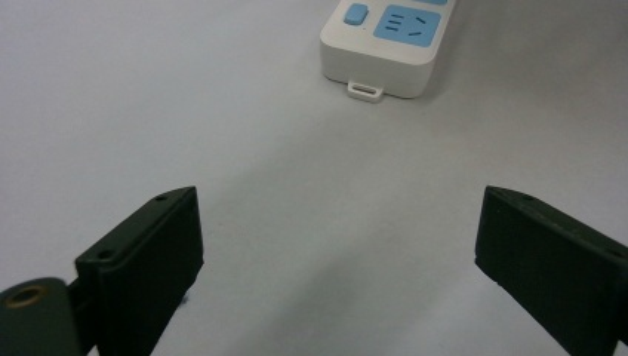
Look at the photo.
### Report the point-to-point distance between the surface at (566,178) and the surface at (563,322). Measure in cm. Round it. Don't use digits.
thirteen centimetres

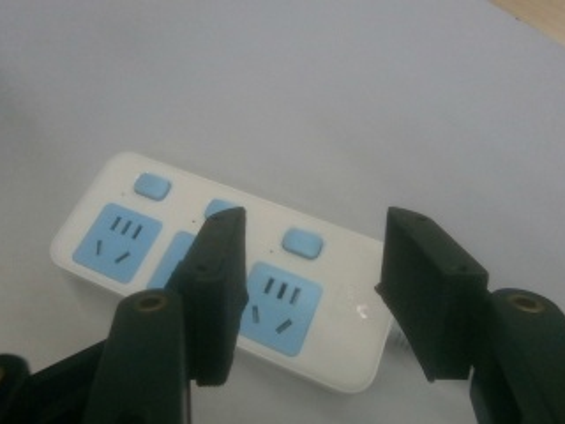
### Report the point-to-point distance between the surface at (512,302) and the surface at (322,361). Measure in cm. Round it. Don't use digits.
eleven centimetres

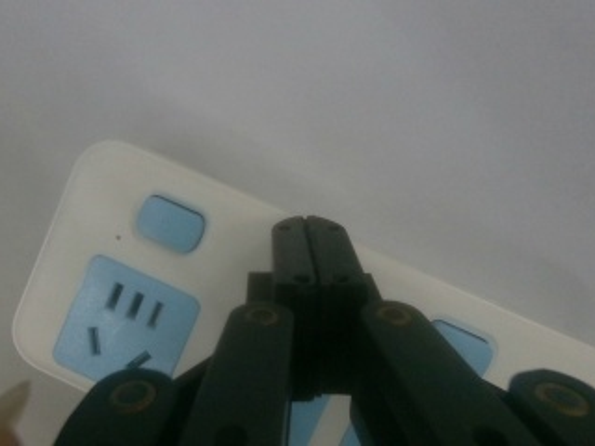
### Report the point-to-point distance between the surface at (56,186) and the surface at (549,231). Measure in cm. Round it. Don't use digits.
seventeen centimetres

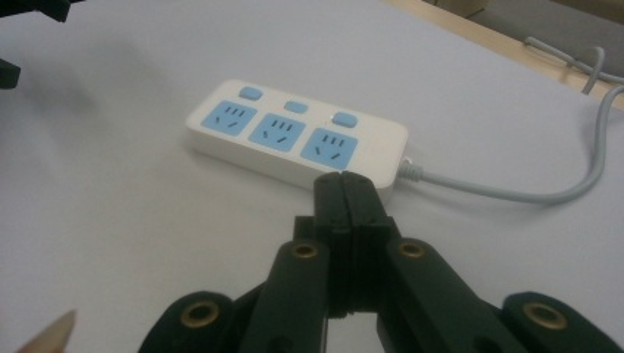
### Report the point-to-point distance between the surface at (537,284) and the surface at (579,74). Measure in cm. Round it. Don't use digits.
thirty-three centimetres

